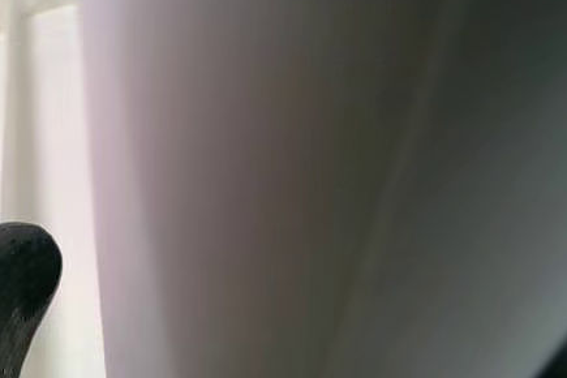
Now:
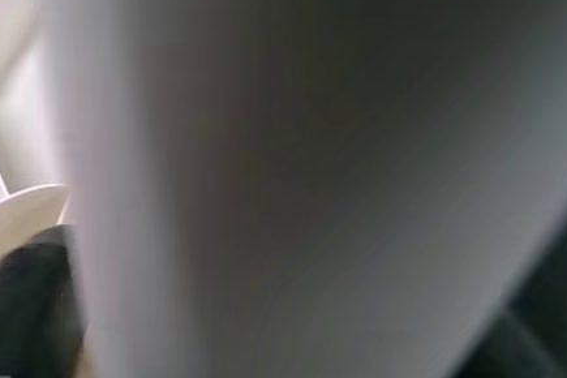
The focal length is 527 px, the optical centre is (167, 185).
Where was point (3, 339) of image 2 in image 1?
on the gripper
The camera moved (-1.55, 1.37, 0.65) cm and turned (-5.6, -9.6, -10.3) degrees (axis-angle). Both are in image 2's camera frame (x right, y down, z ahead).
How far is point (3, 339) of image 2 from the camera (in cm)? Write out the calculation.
Same point in image 1: it moves with the camera, so can't triangulate
Depth by eye ~ 6.2 cm
